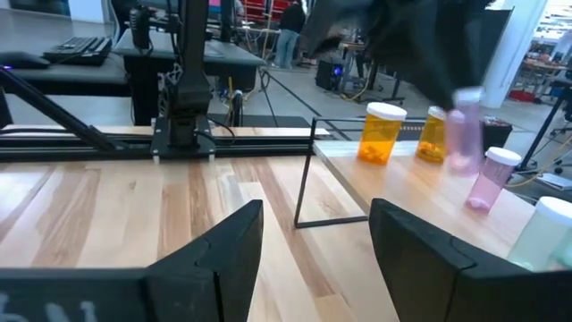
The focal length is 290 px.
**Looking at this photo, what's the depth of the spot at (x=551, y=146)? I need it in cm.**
~328.1 cm.

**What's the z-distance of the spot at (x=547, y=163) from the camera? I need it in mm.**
~2882 mm.

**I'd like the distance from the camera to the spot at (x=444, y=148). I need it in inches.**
~15.0 in.

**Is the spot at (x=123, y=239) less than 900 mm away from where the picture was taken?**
Yes.

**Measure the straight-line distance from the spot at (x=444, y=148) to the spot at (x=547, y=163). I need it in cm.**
~345.6 cm.

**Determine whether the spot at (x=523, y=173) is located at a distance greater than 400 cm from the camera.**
No.

